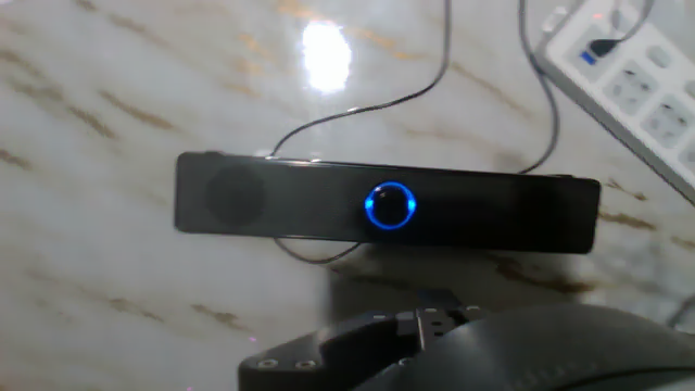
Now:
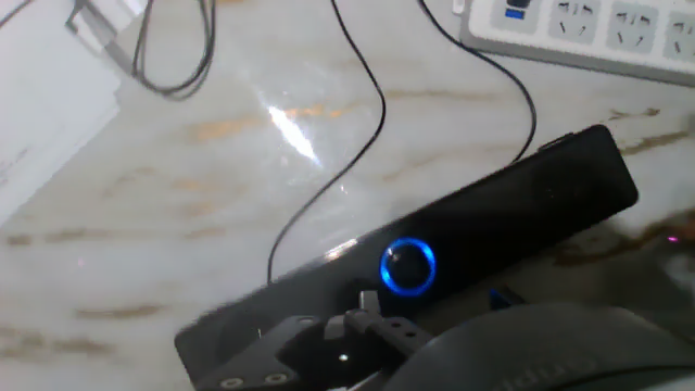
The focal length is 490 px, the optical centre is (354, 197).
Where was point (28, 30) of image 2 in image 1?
out of view
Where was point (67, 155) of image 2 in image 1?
out of view
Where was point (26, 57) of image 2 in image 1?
out of view
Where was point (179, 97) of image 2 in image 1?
out of view
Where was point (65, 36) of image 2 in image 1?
out of view
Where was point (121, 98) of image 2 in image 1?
out of view
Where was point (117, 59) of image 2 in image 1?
out of view
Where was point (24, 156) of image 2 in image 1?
out of view
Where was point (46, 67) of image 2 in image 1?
out of view
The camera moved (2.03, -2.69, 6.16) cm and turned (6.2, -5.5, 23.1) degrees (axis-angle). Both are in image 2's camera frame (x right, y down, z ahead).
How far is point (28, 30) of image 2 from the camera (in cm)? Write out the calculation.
In image 1: out of view, so can't triangulate
Estimated depth ≈ 35.2 cm
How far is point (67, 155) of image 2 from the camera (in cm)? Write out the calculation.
In image 1: out of view, so can't triangulate
Estimated depth ≈ 35.3 cm
